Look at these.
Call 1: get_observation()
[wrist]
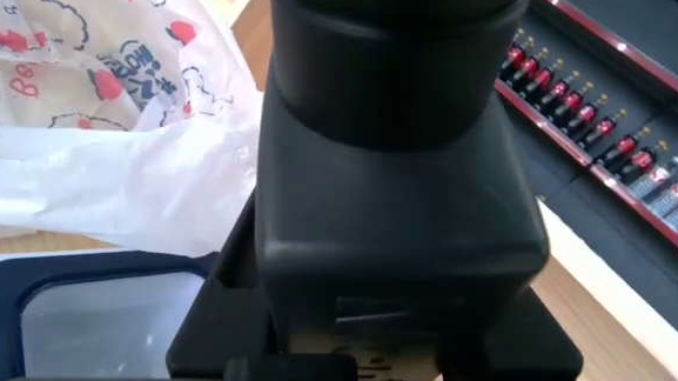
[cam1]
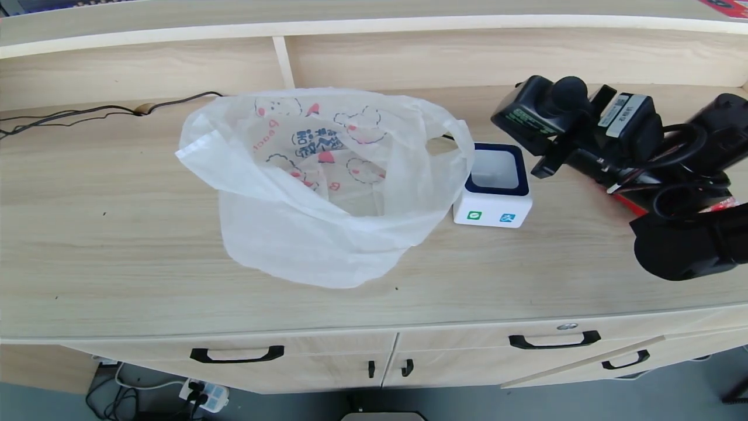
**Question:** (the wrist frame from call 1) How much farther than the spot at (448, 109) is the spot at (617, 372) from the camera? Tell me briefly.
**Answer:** 0.219 m, approximately.

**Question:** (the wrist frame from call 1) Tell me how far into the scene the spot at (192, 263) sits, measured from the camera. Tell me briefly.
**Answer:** Around 0.155 m.

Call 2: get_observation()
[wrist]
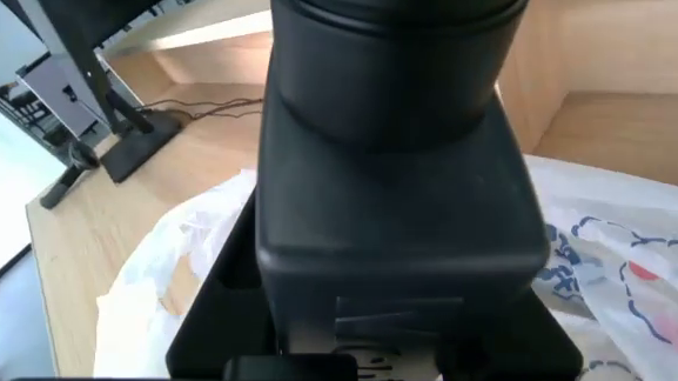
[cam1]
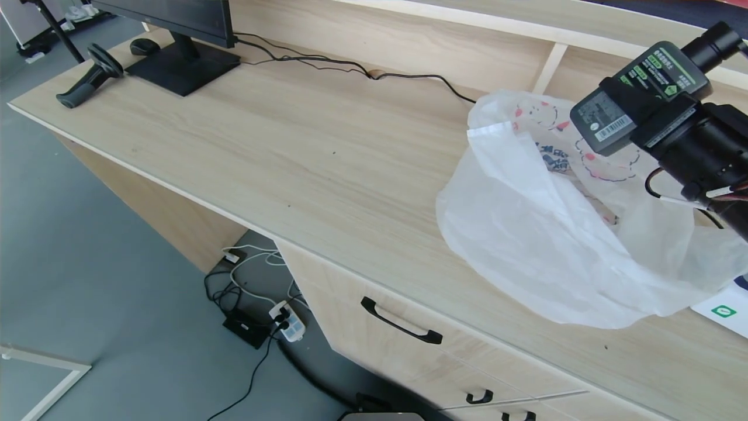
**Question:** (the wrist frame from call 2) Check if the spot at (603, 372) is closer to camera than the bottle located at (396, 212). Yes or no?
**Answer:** no

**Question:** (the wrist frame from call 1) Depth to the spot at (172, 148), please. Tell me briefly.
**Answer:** Around 0.137 m.

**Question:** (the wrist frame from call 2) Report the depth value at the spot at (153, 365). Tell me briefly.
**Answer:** Somewhere near 0.145 m.

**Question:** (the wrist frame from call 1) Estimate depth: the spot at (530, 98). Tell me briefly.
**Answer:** Close to 1.764 m.

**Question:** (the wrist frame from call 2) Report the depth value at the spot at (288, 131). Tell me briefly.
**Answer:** Roughly 0.066 m.

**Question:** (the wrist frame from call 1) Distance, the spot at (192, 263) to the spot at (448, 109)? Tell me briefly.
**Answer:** Best guess: 0.128 m.

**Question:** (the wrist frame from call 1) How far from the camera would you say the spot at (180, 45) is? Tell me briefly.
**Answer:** Maybe 0.332 m.

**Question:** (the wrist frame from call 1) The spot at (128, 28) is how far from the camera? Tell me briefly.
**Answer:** Somewhere near 0.340 m.

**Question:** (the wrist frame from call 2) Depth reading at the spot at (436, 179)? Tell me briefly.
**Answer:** 0.063 m or so.

